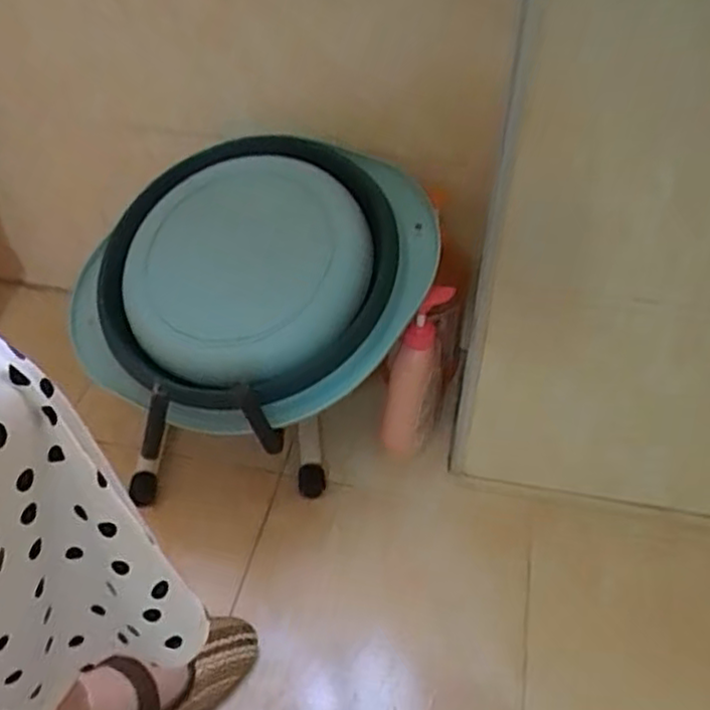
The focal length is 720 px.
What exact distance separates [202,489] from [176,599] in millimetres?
443

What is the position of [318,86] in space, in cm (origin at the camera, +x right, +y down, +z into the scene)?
(-4.4, -32.2, 86.7)

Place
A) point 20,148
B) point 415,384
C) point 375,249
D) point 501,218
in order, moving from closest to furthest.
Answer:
point 501,218, point 375,249, point 415,384, point 20,148

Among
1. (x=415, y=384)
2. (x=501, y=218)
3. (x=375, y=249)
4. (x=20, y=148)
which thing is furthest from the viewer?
(x=20, y=148)

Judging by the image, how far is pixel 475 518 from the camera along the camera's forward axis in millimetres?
803

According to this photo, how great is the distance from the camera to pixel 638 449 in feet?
2.61

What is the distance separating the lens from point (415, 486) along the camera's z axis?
33.63 inches

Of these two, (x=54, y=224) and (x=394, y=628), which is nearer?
(x=394, y=628)

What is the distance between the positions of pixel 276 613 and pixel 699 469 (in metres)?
0.48

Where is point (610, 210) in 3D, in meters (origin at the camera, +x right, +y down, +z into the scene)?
(0.219, -0.123, 0.618)

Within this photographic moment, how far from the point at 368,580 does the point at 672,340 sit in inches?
15.47

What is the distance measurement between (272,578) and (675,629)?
411mm

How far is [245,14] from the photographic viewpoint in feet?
2.69

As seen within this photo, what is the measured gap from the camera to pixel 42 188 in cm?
98.6

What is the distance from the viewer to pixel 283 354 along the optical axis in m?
0.75

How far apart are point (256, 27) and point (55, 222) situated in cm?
41.0

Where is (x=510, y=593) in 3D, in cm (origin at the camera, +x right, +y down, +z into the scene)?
(15.8, 24.3, 73.6)

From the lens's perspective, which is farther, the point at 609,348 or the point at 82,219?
the point at 82,219

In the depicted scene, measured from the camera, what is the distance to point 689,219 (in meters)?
0.60

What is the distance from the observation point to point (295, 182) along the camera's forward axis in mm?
817

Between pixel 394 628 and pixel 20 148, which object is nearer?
pixel 394 628

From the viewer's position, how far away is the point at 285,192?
0.81m

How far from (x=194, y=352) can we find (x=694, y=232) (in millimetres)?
486
